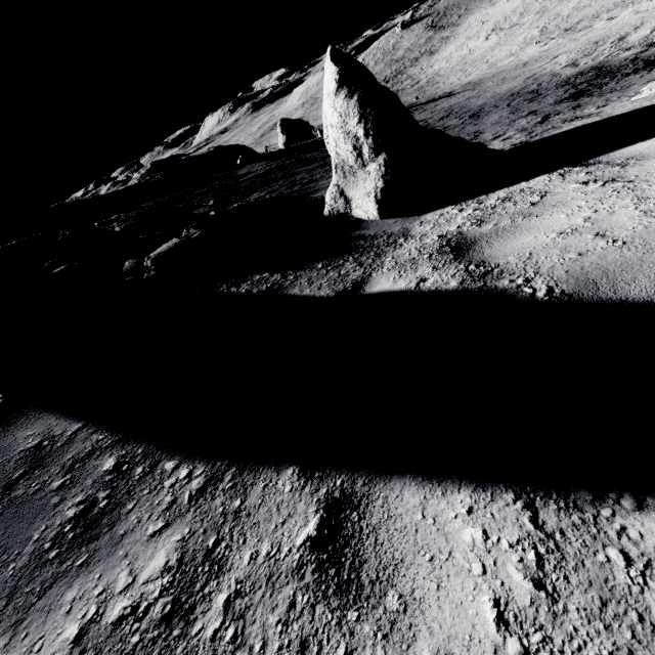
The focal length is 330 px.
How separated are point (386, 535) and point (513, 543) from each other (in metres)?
0.41

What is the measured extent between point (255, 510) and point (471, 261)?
244 centimetres

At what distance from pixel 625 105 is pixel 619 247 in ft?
24.7

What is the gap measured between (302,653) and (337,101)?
615 centimetres

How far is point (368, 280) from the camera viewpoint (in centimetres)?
339

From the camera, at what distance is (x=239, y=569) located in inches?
51.1

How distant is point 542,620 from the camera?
87 centimetres

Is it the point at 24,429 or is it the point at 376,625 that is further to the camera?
the point at 24,429

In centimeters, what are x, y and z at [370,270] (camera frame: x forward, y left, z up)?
(366, -49, 63)

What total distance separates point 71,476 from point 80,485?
5.3 inches

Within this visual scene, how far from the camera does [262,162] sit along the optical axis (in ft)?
63.5

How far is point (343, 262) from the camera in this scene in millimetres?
4082

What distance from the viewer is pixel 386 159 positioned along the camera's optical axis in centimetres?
496

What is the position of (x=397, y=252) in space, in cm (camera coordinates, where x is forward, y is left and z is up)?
(385, -82, 89)

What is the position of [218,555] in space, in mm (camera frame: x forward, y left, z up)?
(1384, 461, -962)

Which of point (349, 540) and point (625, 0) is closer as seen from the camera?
point (349, 540)

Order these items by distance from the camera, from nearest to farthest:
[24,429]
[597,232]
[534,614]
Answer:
[534,614]
[597,232]
[24,429]

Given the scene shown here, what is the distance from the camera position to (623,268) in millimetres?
1888

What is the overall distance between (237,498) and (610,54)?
2487cm

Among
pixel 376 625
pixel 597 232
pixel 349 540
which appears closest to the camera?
pixel 376 625

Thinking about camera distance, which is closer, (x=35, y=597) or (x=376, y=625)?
(x=376, y=625)

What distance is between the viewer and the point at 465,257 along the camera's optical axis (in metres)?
2.90

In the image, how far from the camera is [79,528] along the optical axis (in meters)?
1.69
